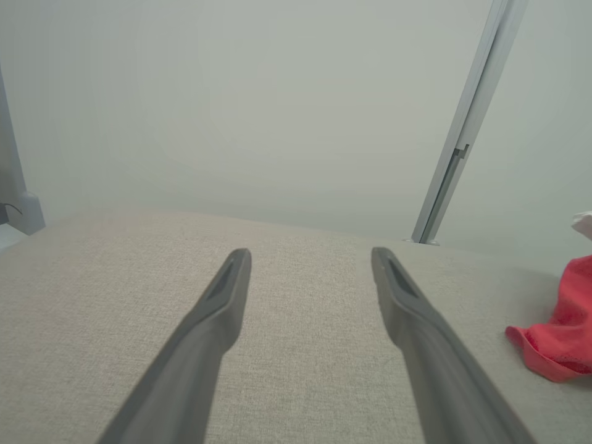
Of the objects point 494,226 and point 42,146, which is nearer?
point 42,146

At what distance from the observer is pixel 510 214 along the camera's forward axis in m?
0.757

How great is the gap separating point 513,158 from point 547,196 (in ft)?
0.507

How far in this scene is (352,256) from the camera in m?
0.405

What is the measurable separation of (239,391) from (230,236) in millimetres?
229

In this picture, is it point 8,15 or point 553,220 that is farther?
point 553,220

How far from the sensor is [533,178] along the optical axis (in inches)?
28.04

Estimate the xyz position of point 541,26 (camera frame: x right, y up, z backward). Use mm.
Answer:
(501, 401, -567)

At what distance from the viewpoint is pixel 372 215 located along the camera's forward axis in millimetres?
750

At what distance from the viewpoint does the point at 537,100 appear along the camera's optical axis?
24.91 inches

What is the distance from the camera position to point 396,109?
642 mm

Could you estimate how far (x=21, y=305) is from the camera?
26.9cm

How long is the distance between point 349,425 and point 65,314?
24.2cm

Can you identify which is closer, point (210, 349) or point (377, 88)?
point (210, 349)

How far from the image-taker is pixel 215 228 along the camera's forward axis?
0.437m

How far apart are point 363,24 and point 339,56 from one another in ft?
0.238

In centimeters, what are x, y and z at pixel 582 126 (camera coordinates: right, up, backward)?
(66.8, 22.2, -65.2)

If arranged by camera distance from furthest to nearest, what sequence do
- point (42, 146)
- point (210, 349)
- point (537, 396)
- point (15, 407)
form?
point (42, 146) → point (537, 396) → point (15, 407) → point (210, 349)

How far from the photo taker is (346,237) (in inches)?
18.38

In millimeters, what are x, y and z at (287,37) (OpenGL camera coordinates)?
(-17, 353, -580)

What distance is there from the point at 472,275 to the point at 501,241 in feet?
1.638

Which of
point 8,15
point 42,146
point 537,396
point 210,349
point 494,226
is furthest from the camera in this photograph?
point 494,226

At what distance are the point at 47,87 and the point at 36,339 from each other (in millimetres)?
592
